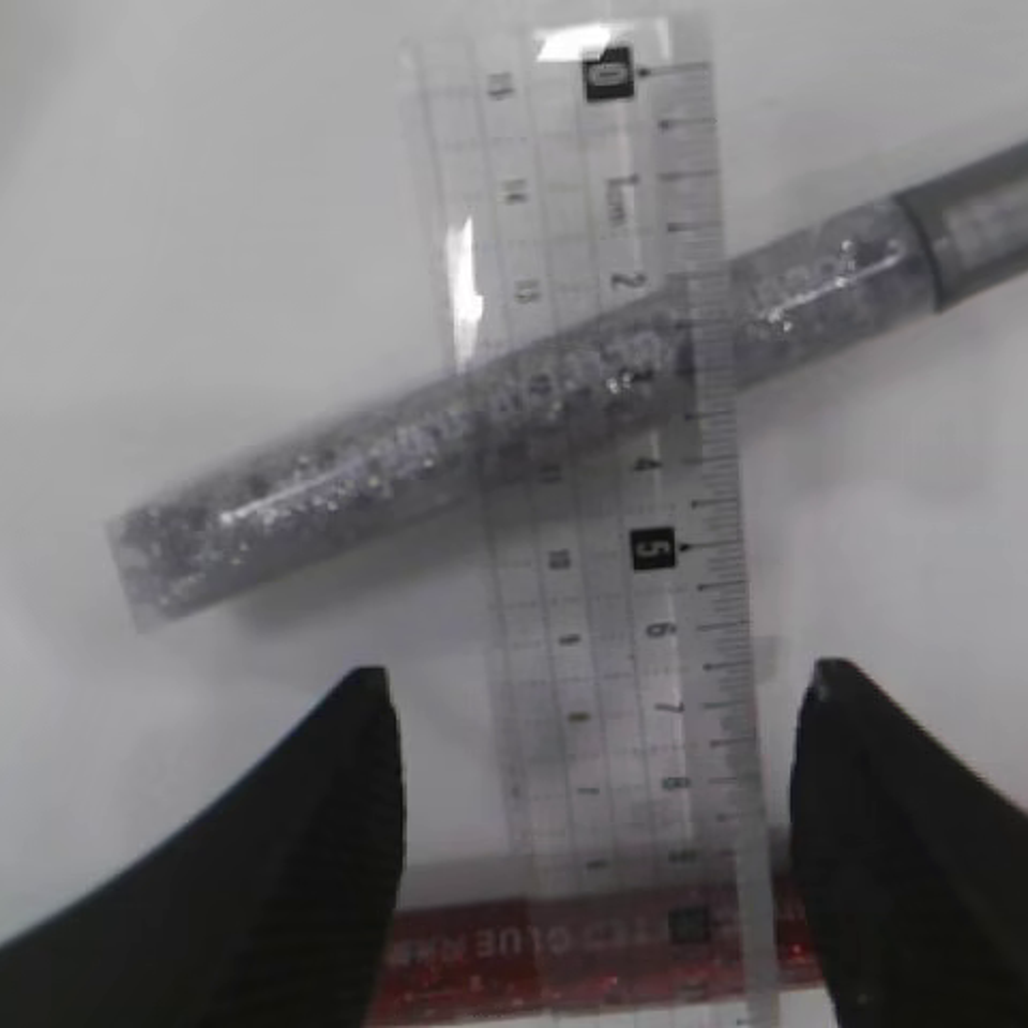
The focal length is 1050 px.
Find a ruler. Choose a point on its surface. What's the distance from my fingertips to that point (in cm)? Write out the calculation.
Where the fingertips would meet: at (594, 695), depth ≈ 12.1 cm
Ruler: at (572, 138), depth ≈ 10.4 cm
Ahead = object depth - fingertip depth = 10.4 - 12.1 = -1.7 cm
Right of the fingertips ≈ -0.2 cm
Down from the fingertips ≈ -5.9 cm
Straight-line distance = √(ahead² + right² + down²) = √((-1.7)² + (-0.2)² + (-5.9)²) = 6.1 cm
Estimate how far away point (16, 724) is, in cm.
13.5
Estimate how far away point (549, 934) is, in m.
0.132
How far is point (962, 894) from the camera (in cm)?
7.4
